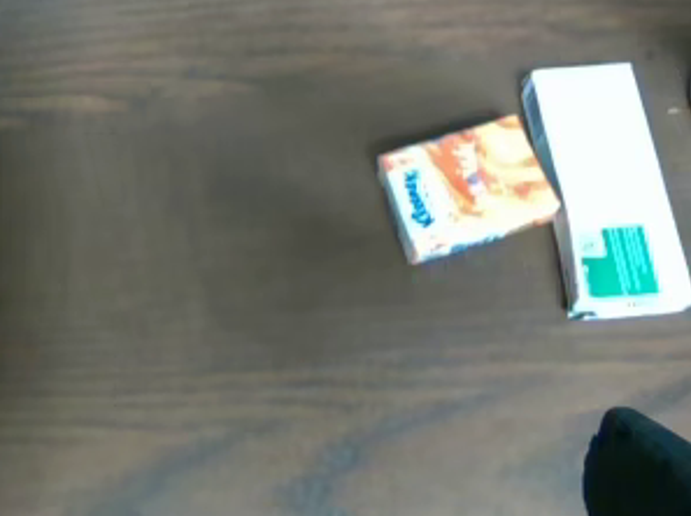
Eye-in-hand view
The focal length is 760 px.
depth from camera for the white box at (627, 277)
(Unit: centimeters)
About 34.1 cm from the camera.

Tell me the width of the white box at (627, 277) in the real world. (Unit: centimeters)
4.8 cm, roughly.

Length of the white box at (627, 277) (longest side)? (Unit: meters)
Around 0.124 m long.

